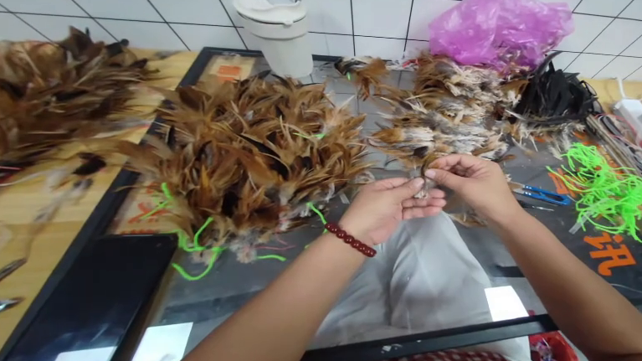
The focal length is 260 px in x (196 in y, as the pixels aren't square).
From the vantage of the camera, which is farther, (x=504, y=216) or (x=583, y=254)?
(x=583, y=254)

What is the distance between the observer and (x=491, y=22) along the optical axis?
0.891 feet

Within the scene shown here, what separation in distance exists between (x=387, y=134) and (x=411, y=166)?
0.359 feet

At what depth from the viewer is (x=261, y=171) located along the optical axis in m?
0.361

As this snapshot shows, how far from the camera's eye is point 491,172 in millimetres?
262

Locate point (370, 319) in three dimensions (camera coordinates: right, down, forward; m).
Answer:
(0.085, 0.296, 0.485)

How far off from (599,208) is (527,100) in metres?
0.265

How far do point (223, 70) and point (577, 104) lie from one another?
65.8 centimetres

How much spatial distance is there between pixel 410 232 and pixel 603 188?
0.336 meters

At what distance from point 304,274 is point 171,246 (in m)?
0.171

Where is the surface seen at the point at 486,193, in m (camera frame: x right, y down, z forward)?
(0.174, 0.025, 0.257)

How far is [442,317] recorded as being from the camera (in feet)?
1.327

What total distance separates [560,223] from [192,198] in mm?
471

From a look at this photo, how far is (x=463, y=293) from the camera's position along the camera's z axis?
40.6 cm

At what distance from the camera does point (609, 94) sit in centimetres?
40.9

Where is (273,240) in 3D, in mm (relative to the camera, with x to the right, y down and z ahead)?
(-45, 84, 351)

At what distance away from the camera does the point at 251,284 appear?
35.1 centimetres

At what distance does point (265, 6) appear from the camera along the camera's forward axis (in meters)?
0.356

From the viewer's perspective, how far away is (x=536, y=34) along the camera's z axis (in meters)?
0.321
